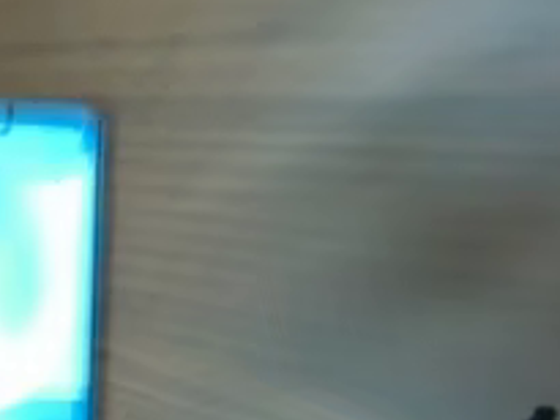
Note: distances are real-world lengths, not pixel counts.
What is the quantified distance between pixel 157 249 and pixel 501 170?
0.115 metres

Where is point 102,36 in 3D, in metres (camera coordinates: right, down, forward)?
(-0.064, -0.063, 0.313)

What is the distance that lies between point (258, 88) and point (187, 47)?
2.9 cm

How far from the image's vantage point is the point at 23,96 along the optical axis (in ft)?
1.061

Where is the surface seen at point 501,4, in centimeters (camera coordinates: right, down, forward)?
(6.3, -6.1, 28.1)

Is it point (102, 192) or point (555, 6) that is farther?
point (102, 192)

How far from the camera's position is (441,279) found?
0.961 ft

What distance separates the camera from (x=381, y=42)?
29.0 centimetres

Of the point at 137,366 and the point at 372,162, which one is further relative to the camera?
the point at 137,366

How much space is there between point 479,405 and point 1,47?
0.675 ft

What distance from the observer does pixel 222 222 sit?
12.16 inches

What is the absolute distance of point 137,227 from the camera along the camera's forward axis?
0.317 meters

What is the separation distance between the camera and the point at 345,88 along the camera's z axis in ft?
0.965

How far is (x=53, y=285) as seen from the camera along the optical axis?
0.318m

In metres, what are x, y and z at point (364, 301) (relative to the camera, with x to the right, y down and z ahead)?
(0.025, 0.029, 0.300)

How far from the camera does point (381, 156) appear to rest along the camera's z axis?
11.57 inches

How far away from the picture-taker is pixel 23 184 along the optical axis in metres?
0.317

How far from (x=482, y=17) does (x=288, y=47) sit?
2.31 inches

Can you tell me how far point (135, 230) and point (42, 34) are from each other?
0.081 meters

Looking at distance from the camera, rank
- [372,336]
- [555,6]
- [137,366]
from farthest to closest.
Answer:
[137,366] > [372,336] > [555,6]

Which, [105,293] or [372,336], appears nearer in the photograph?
[372,336]

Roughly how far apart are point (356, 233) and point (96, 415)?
0.389 feet

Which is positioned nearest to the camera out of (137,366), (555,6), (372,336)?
(555,6)
